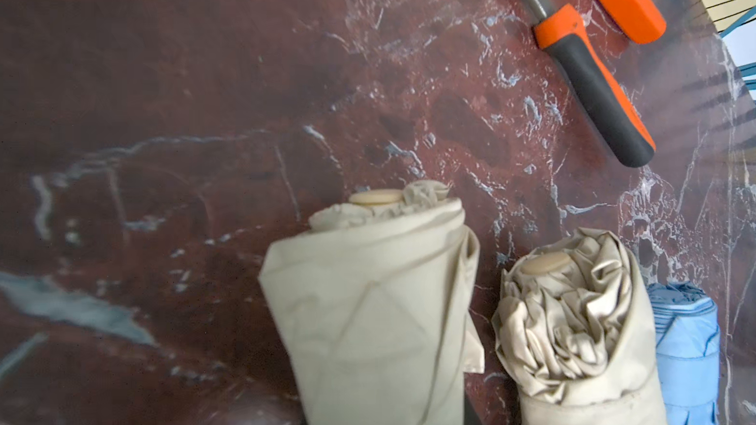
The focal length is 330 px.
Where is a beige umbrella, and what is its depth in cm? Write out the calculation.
Position in the image: (572, 318)
Edges: (520, 399), (655, 362)
Apparent size = √((655 - 520)² + (399 - 362)²) = 140 px
Physical size ≈ 5.5 cm
Distance = focal length · physical size / apparent size = 330 · 5.5 / 140 = 13.0 cm
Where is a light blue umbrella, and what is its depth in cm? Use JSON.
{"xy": [685, 310], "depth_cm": 18.9}
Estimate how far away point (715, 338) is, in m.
0.193
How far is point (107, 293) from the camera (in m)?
0.087
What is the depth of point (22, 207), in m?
0.079
